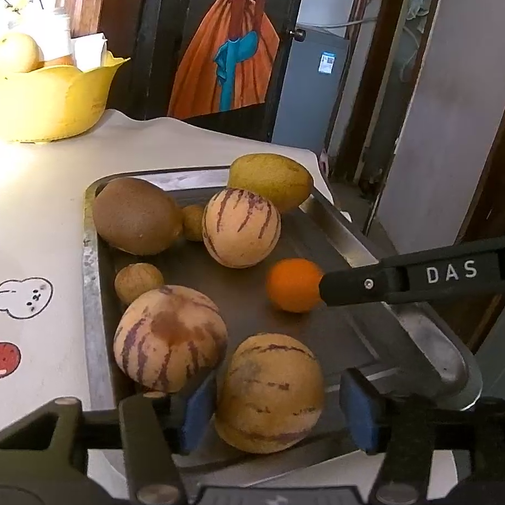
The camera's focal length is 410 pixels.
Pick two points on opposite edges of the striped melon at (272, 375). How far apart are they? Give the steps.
Real span ≈ 4.8 cm
Opposite edges: (266, 454), (276, 333)
Apparent span = √((276 - 266)² + (454 - 333)²) = 121 px
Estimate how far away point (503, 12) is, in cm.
84.1
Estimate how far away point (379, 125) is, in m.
2.22
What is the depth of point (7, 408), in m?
0.15
